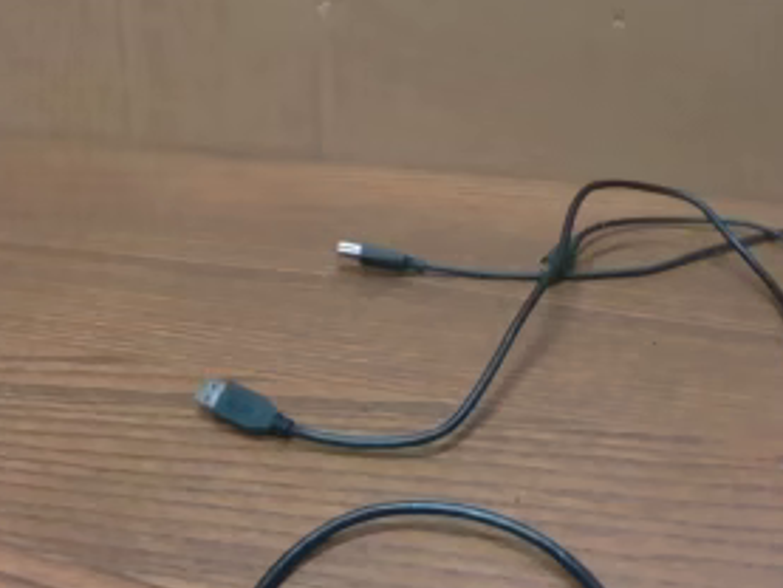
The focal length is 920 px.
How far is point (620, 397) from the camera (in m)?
0.412
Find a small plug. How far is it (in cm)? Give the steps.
Pixel: (233, 400)
Endpoints: (200, 388), (289, 432)
Apparent size = √((289 - 200)² + (432 - 388)²) = 99 px
Actual size ≈ 4.5 cm
Depth = focal length × actual size / apparent size = 920 × 4.5 / 99 = 41.8 cm
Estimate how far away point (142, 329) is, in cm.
46.3
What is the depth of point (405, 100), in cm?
62.9
